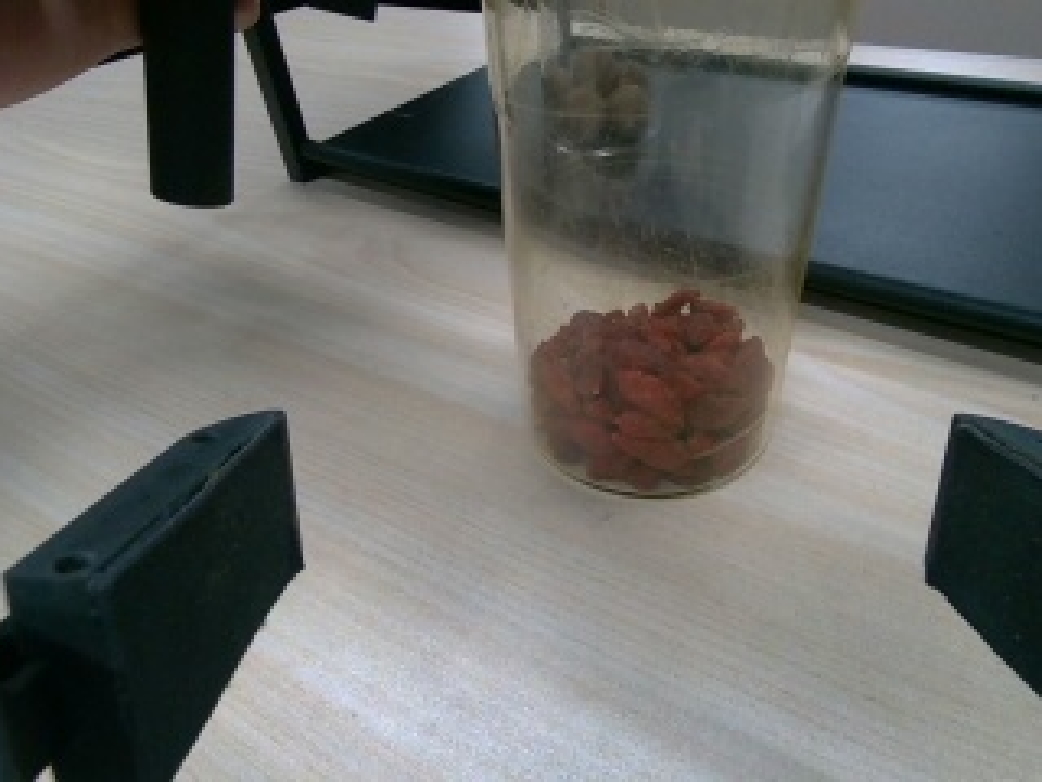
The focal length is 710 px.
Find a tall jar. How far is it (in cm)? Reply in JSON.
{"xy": [669, 96], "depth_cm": 11.4}
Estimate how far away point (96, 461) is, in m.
0.186
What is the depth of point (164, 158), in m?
0.209
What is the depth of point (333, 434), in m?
0.189
